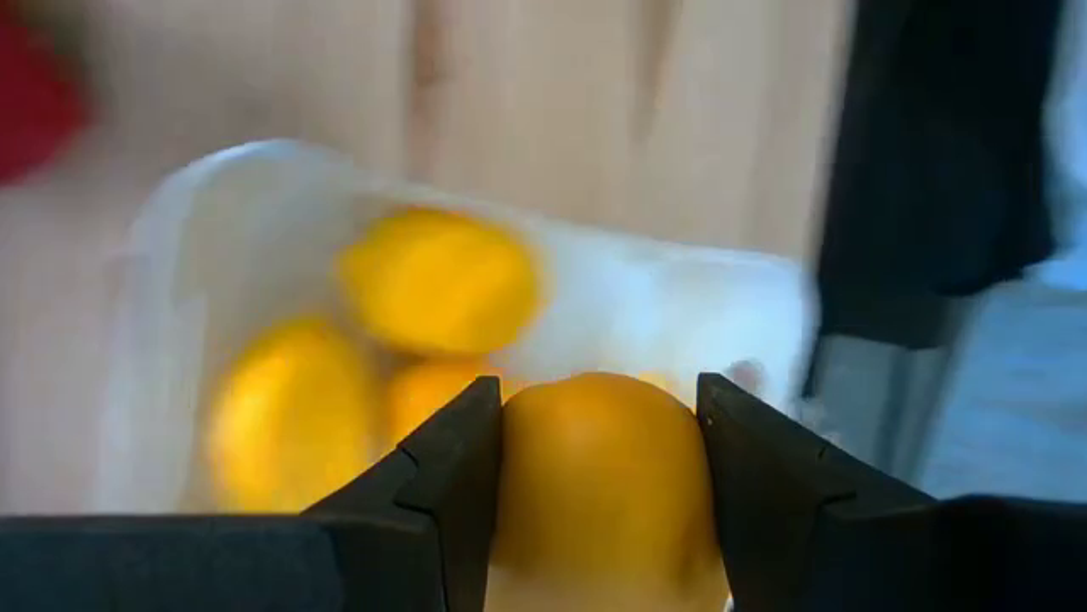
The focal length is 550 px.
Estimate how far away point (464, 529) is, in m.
0.08
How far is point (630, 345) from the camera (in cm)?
26.4
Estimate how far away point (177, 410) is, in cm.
18.7
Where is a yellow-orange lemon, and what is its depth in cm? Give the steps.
Location: (598, 485)
Opposite edges: (499, 491), (710, 493)
Size in pixels = sqrt((710 - 499)^2 + (493 - 491)^2) = 211 px
Actual size: about 3.4 cm
Depth = focal length * actual size / size in pixels = 550 * 3.4 / 211 = 8.9 cm
